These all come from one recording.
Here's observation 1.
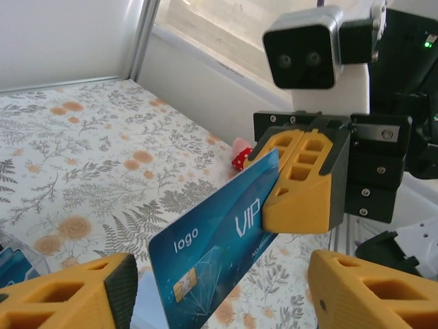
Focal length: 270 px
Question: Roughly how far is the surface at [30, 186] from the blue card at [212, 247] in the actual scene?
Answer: approx. 0.398 meters

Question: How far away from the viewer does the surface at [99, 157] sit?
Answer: approx. 0.505 meters

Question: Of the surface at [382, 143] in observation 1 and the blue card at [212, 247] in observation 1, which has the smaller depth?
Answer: the blue card at [212, 247] in observation 1

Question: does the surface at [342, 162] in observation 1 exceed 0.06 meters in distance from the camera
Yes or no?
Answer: yes

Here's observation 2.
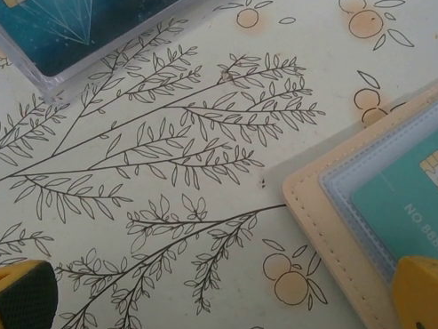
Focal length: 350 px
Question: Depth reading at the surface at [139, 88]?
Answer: approx. 0.124 meters

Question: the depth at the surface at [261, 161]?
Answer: approx. 0.117 meters

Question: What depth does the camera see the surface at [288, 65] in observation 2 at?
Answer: approx. 0.123 meters

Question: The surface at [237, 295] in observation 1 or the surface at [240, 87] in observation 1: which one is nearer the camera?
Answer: the surface at [237, 295] in observation 1

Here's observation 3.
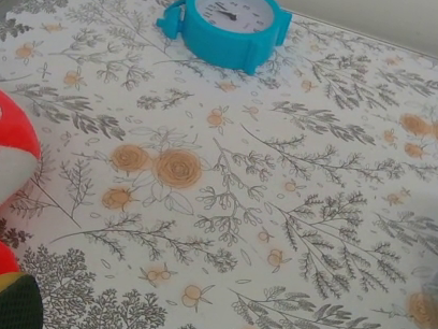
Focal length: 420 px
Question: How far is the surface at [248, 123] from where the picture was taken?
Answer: approx. 0.402 meters

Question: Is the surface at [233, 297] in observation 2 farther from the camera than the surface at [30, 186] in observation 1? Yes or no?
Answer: no

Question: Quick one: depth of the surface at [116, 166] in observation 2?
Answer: approx. 0.118 meters

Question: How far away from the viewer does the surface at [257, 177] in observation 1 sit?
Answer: approx. 0.126 meters

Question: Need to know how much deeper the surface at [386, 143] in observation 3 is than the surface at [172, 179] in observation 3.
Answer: approx. 0.064 meters

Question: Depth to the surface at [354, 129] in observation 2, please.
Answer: approx. 0.118 meters

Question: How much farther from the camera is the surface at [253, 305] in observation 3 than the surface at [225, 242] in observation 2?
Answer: 0.191 meters

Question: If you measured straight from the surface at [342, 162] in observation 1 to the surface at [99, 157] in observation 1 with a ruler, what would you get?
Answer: approx. 0.460 meters

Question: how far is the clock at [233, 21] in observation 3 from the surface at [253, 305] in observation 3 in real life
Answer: approx. 0.290 meters

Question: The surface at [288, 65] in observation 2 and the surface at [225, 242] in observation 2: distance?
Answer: approx. 0.065 meters

